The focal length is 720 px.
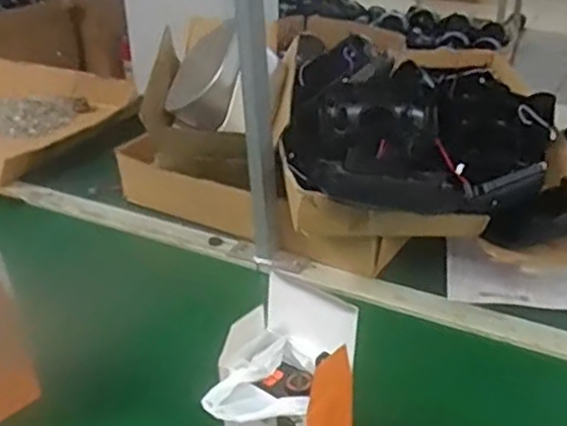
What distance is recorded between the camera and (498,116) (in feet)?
3.14

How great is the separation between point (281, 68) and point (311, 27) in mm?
1432

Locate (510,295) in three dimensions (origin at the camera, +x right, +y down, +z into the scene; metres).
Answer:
(0.270, 0.098, 0.831)

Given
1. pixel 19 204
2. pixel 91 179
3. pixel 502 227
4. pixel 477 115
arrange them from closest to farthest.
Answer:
pixel 502 227 < pixel 477 115 < pixel 19 204 < pixel 91 179

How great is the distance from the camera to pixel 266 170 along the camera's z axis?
0.86 m

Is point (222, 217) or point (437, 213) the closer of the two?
point (437, 213)

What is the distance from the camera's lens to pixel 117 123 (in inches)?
48.16

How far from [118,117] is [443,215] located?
0.64m

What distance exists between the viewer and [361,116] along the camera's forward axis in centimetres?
93.3

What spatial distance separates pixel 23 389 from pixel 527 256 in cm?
53.6

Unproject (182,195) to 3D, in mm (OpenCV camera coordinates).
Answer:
(-149, -25, 1087)

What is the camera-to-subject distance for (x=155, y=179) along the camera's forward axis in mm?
1061

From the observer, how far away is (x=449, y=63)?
1.18 metres

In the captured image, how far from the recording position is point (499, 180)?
0.81 m

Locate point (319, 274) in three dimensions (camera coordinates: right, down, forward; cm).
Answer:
(4.5, 7.6, 88.5)

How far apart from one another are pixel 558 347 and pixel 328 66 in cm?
53.7

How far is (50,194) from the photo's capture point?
107.0 centimetres

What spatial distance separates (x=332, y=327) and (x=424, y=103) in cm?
46.7

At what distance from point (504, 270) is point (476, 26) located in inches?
70.89

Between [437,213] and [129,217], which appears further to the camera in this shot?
[129,217]

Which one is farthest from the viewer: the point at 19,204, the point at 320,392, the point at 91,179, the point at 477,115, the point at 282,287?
the point at 91,179

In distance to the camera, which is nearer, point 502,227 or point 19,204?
point 502,227

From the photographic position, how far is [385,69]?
96.2cm
